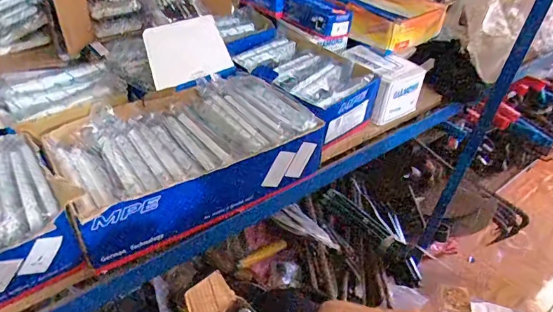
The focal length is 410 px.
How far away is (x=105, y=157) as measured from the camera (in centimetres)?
45.1

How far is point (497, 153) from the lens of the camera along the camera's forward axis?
58.07 inches

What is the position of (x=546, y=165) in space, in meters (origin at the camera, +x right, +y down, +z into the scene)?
(1.127, 0.041, 1.705)

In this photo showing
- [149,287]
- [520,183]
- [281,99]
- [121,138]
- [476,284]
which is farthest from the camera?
[520,183]

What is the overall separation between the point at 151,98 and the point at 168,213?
177mm

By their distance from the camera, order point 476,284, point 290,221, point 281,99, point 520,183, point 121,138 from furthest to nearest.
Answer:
point 520,183 > point 476,284 > point 290,221 > point 281,99 > point 121,138

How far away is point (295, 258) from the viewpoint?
102.1cm

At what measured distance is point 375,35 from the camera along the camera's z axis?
67.4 cm

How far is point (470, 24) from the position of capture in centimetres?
83.1

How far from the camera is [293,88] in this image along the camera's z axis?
565mm

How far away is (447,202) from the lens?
1.26m

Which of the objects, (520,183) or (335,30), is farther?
(520,183)

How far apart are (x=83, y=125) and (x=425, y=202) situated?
1.06m

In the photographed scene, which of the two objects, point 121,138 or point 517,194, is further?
point 517,194

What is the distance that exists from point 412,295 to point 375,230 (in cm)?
18.5

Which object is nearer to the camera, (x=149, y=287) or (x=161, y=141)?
(x=161, y=141)

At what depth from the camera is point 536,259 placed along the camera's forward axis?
4.928 ft

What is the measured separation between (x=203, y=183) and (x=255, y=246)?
0.62 metres

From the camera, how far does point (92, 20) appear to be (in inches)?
23.57

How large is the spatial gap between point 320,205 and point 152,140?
71.2cm

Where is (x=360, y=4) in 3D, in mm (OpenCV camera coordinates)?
(144, -258, 698)

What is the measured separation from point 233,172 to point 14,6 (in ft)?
1.24

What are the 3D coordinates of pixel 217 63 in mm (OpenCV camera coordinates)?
(-84, -132, 584)
